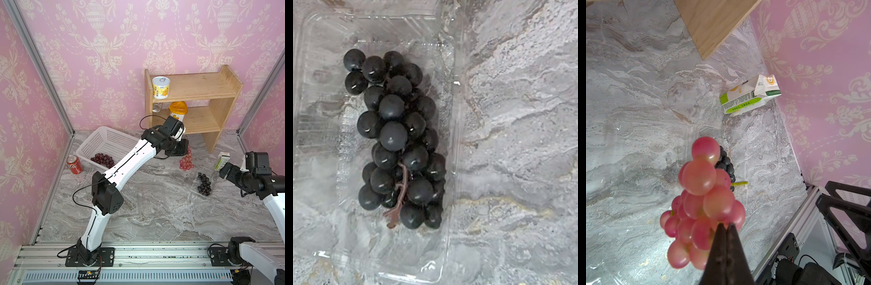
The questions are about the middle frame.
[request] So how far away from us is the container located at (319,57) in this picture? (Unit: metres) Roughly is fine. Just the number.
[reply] 0.33
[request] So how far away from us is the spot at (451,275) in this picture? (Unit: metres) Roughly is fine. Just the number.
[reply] 0.31
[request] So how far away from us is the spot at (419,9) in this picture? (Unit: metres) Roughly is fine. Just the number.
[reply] 0.31
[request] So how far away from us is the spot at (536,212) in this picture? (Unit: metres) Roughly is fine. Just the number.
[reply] 0.30
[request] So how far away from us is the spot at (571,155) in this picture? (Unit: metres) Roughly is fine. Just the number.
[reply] 0.29
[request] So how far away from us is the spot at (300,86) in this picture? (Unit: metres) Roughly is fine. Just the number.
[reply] 0.34
